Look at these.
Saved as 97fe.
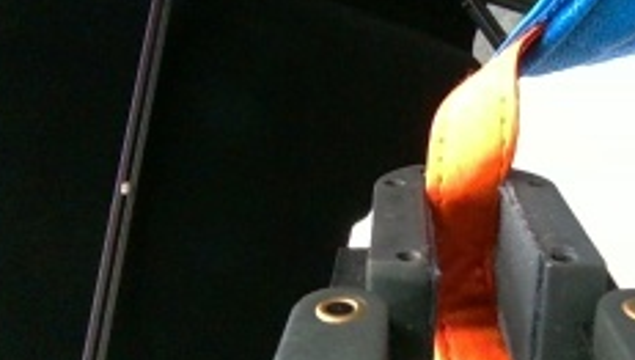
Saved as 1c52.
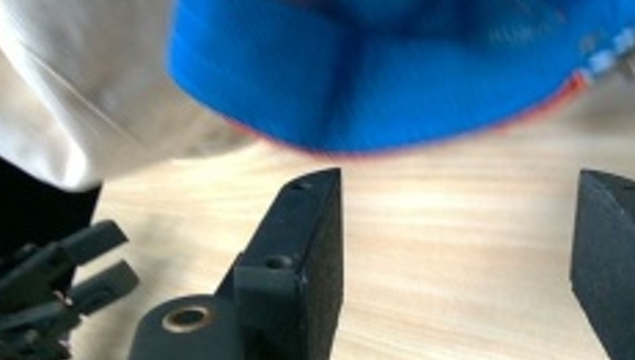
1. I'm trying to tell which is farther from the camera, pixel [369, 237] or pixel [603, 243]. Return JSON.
{"value": "pixel [369, 237]"}
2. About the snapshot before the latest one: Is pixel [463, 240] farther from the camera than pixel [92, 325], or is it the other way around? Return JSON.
{"value": "pixel [92, 325]"}
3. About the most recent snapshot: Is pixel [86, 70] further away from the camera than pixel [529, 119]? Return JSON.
{"value": false}
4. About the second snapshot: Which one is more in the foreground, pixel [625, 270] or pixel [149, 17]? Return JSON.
{"value": "pixel [625, 270]"}
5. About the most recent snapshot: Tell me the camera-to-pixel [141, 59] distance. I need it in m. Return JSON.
{"value_m": 0.21}
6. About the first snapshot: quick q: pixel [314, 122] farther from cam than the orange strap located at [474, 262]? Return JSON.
{"value": true}
